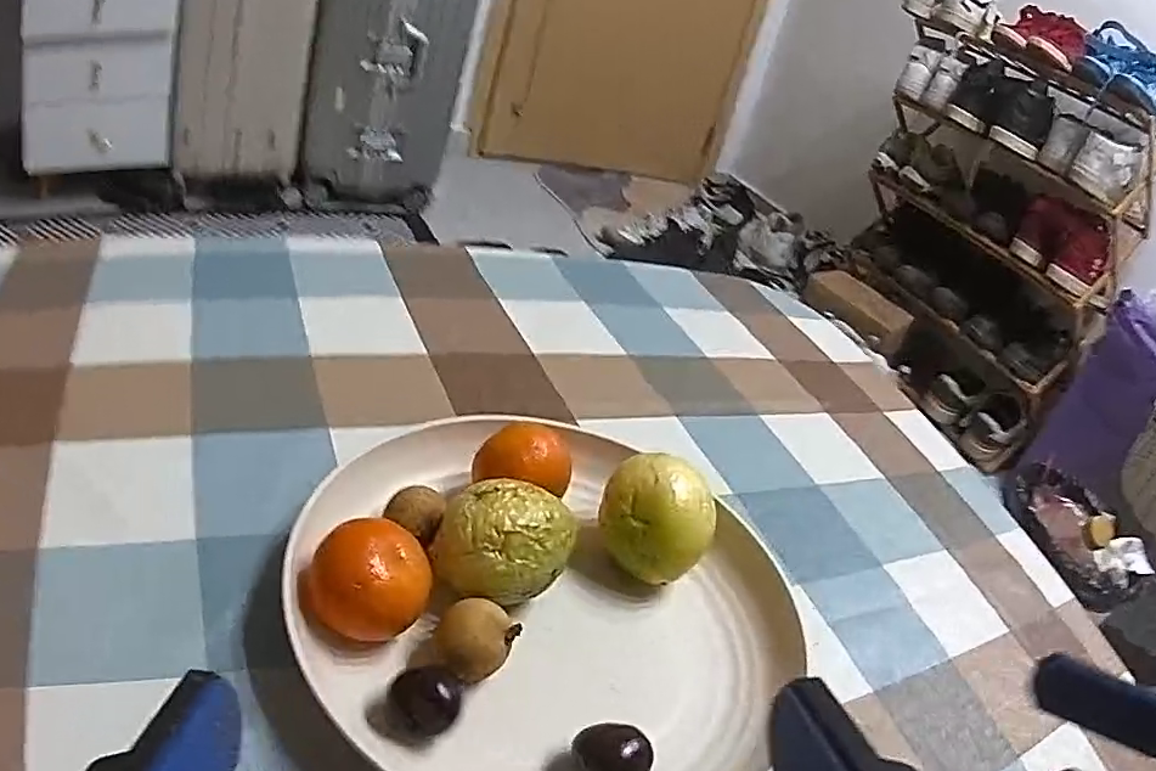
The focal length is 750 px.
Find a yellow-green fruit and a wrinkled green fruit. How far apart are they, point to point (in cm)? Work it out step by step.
Yellow-green fruit: at (658, 519), depth ≈ 28.3 cm
Wrinkled green fruit: at (506, 541), depth ≈ 25.4 cm
Difference across the image ≈ 5.9 cm
Depth difference = 28.3 − 25.4 = 2.9 cm
Straight-line distance = √(difference across the image² + depth difference²) = √(5.9² + 2.9²) = 6.6 cm
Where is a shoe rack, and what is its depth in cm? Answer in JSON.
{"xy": [1028, 201], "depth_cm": 129.3}
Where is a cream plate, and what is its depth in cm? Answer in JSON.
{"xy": [682, 675], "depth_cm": 27.5}
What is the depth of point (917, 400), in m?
1.570
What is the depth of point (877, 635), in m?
0.320
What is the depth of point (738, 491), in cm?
38.2
